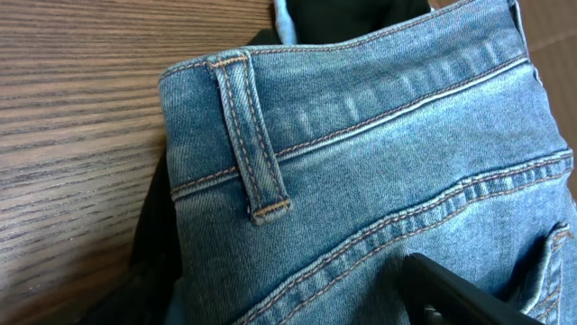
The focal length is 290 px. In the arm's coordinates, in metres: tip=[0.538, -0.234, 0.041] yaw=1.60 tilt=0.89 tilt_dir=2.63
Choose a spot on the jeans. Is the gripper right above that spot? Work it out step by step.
Jeans: at (361, 181)
Spot straight below the gripper: (285, 268)
Gap right in the image ≈ 0.016 m
Gap up in the image ≈ 0.028 m
Image right, in the arm's axes = (cos(yaw), sin(yaw)) = (cos(1.60), sin(1.60)) = (-0.029, 1.000)
Image up, in the arm's axes = (-sin(yaw), cos(yaw)) = (-1.000, -0.029)
Move = gap right × image right + gap up × image up = 0.016 × (-0.029, 1.000) + 0.028 × (-1.000, -0.029) = (-0.028, 0.015) m
Target = tip + move = (0.538, -0.234) + (-0.028, 0.015) = (0.510, -0.219) m
Distance to move = √((-0.028)² + 0.015²) = 0.032 m
Lined up (within 0.02 m)? 0.032 ≥ 0.02, so no
